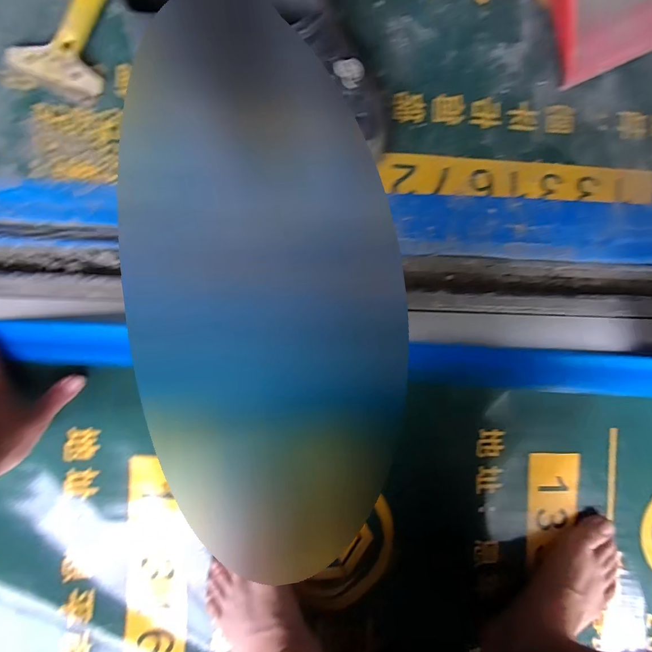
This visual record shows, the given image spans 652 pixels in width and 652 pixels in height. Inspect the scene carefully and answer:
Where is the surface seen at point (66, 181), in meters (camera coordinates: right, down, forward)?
(-0.276, -0.158, 0.411)

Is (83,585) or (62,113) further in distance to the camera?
(83,585)

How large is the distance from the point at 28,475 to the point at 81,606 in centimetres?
16.4

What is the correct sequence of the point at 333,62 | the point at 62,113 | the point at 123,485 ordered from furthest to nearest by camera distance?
the point at 123,485, the point at 62,113, the point at 333,62

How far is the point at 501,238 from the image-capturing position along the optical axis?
17.39 inches

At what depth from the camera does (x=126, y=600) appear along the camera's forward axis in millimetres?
483

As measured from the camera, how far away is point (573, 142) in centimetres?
43.3

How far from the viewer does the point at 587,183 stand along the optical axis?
43.8cm

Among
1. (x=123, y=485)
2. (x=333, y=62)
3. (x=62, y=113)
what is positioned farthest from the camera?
(x=123, y=485)

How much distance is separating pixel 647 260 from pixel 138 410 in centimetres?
65.2

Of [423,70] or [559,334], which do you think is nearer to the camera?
[423,70]

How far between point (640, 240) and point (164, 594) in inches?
28.27

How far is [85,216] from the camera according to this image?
0.416m

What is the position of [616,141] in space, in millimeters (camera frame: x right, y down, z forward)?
(361, -230, 435)

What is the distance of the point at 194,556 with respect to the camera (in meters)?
0.488

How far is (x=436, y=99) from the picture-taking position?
421 millimetres

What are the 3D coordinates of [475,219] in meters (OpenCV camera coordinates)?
(0.182, -0.130, 0.438)

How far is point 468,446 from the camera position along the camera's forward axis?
1.754ft

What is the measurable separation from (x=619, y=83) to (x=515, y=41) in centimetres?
14.5

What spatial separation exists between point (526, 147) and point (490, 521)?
1.567 feet

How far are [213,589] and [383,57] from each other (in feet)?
2.164

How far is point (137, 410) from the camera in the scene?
0.474 metres

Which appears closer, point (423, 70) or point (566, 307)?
point (423, 70)
